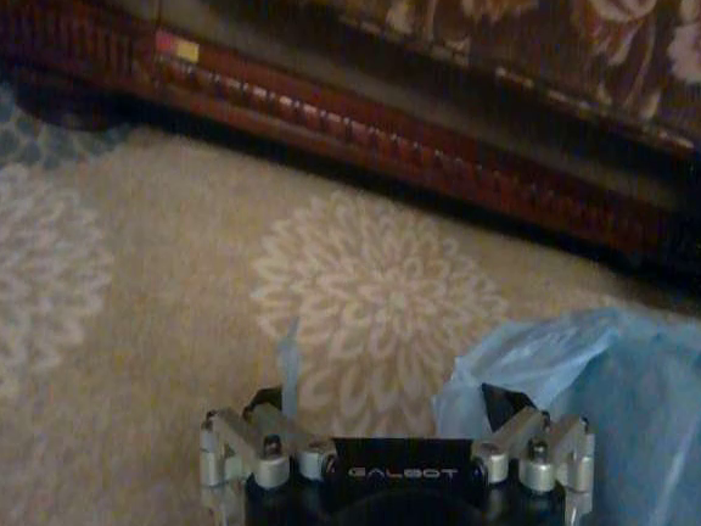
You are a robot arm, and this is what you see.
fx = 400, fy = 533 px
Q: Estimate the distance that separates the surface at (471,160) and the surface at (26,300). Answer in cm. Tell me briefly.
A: About 64.3cm.
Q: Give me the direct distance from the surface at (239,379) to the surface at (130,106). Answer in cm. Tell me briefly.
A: Straight line: 47.5cm.
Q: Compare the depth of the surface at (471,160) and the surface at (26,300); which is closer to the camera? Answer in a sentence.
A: It looks like the surface at (26,300) is nearer.
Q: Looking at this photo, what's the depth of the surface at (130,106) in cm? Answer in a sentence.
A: The depth is 71.7cm.
